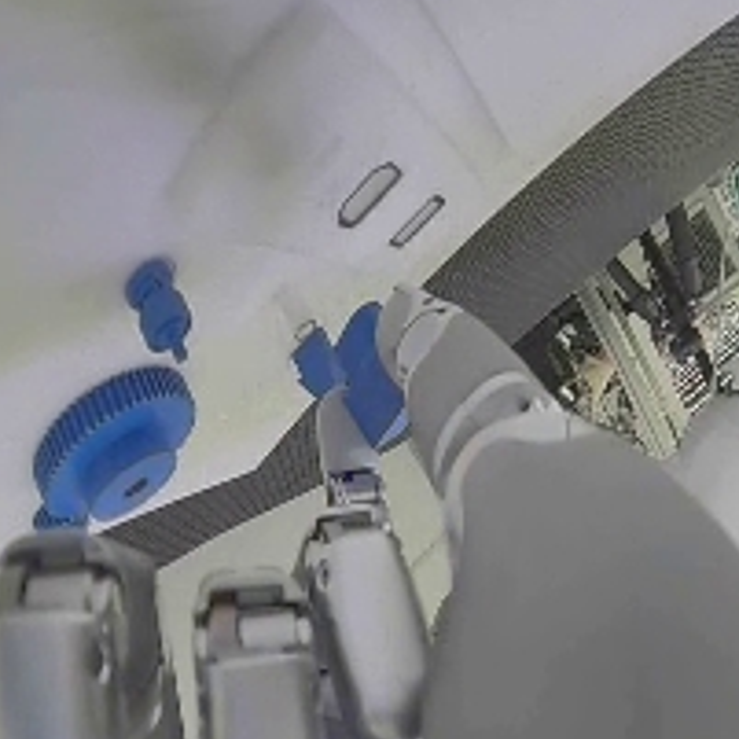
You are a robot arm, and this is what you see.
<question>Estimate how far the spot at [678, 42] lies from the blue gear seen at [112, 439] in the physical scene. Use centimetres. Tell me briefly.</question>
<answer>The straight-line distance between the blue gear seen at [112, 439] and the spot at [678, 42] is 25.9cm.</answer>
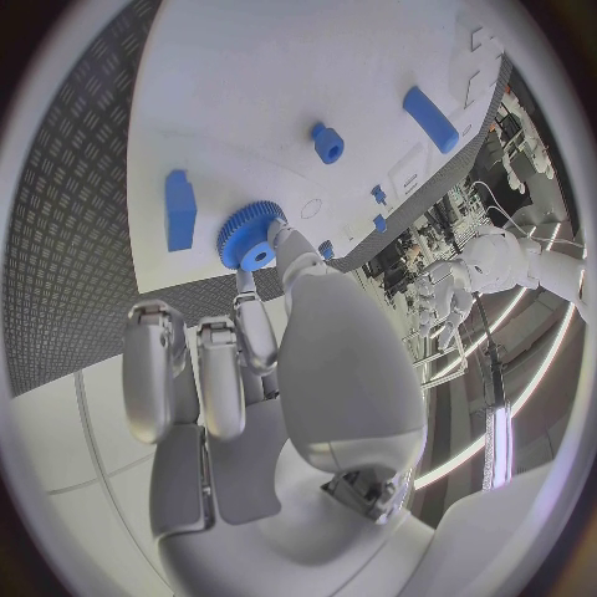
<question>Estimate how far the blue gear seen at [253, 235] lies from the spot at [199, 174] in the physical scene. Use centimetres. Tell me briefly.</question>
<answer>The straight-line distance between the spot at [199, 174] and the blue gear seen at [253, 235] is 5.4cm.</answer>
